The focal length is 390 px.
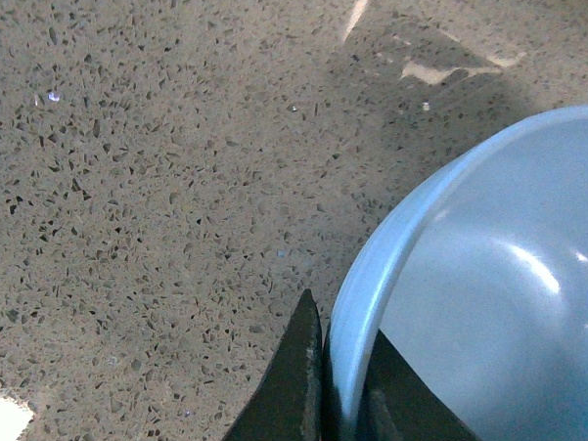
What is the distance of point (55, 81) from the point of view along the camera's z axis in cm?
12.0

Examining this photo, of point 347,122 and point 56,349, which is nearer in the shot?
point 56,349

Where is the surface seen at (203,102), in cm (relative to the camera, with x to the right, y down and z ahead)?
(-3.0, -4.0, 13.1)

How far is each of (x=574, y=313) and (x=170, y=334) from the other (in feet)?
0.441

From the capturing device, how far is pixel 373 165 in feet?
0.468

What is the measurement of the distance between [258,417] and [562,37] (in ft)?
0.653

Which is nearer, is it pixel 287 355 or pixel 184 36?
pixel 287 355

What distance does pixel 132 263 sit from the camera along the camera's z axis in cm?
12.0

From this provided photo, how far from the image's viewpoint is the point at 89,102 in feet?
0.400

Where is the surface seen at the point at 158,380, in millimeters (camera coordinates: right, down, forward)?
(-41, 49, 118)

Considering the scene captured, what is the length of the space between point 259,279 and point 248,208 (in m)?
0.024

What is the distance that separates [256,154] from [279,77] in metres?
0.030

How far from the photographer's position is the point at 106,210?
4.70 inches

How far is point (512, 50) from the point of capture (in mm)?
164

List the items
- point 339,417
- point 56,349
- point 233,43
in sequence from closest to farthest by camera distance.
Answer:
point 339,417, point 56,349, point 233,43

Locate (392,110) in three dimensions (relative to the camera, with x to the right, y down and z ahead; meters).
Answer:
(0.037, -0.042, 0.147)

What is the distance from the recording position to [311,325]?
0.272 ft

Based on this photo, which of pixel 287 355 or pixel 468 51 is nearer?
pixel 287 355

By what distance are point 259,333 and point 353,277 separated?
0.173 ft

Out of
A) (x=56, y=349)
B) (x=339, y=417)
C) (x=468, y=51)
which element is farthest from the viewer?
(x=468, y=51)

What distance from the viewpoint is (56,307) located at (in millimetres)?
113

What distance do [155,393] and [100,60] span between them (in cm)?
10.7

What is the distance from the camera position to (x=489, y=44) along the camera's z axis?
0.162 meters
